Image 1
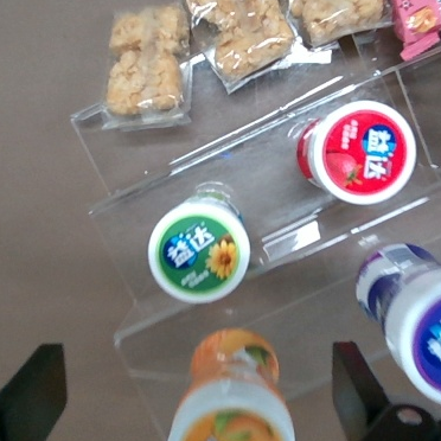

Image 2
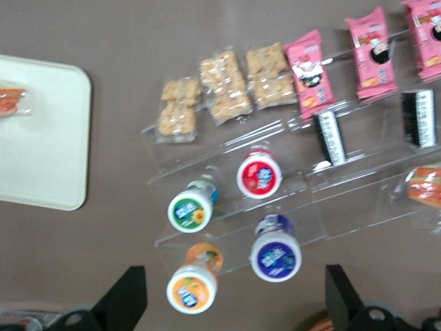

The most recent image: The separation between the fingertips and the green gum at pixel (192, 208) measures 0.260m.
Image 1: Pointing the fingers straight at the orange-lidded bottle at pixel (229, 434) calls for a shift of 0.009m right and 0.052m down.
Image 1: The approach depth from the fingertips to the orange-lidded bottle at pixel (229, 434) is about 0.028m.
